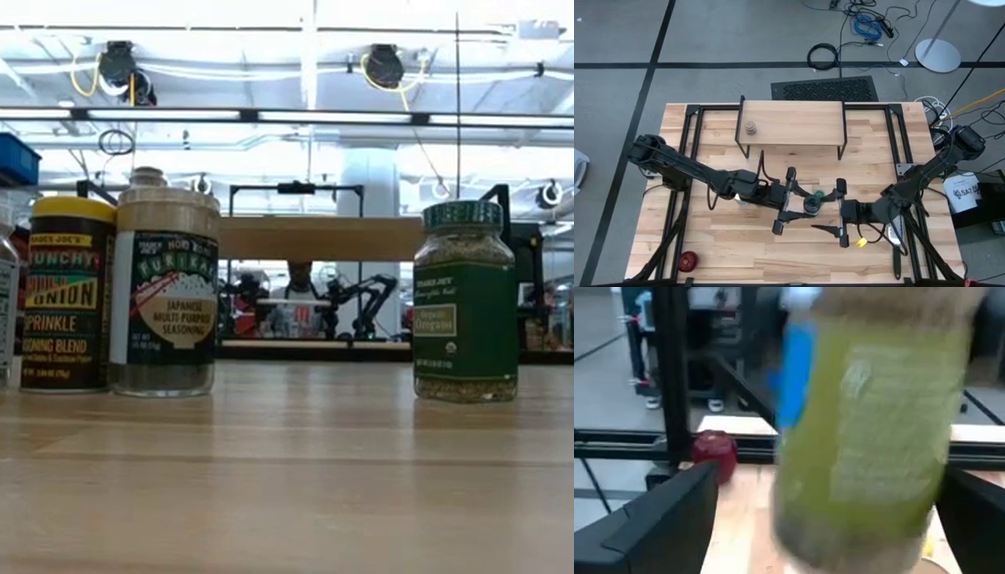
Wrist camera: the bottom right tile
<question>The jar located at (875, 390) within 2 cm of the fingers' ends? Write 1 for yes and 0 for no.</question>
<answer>0</answer>
